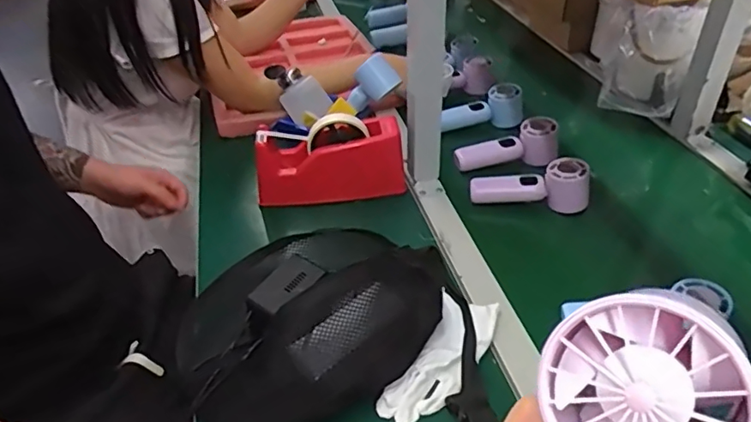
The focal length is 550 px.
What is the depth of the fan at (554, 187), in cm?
75.6
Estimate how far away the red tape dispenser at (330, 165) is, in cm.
75.6
